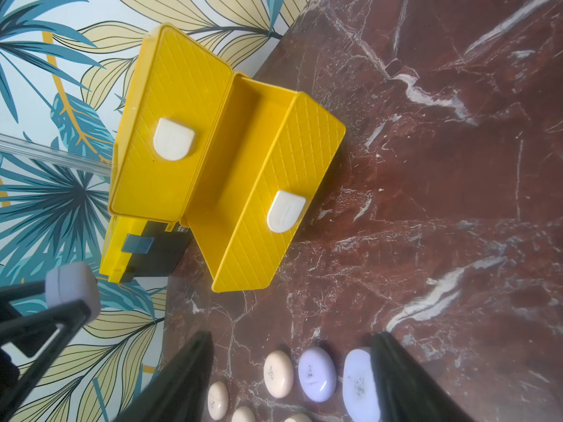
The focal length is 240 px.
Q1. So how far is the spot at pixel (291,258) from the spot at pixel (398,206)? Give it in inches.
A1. 6.7 in.

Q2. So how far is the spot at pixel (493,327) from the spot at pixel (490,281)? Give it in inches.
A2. 1.2 in.

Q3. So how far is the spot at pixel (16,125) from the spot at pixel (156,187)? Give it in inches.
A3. 28.7 in.

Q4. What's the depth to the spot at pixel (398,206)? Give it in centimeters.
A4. 24.9 cm.

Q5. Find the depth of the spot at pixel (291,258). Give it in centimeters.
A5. 35.8 cm.

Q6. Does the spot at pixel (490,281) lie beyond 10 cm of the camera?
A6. Yes.

